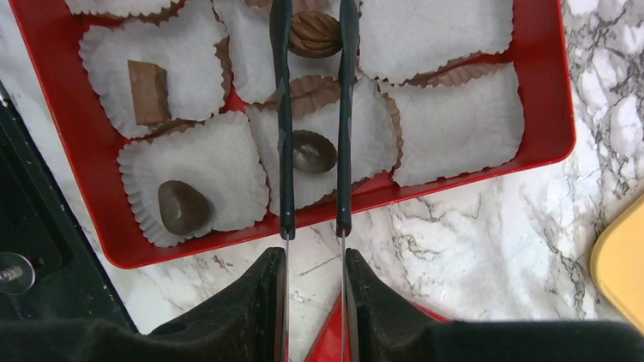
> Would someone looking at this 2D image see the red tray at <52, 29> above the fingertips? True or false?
true
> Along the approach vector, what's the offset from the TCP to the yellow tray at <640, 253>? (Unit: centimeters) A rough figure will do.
about 6 cm
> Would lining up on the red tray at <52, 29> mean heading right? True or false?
false
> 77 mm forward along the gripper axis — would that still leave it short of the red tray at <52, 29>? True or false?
true
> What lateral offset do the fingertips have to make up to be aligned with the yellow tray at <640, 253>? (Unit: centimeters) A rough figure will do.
right 23 cm
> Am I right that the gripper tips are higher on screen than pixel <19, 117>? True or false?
false
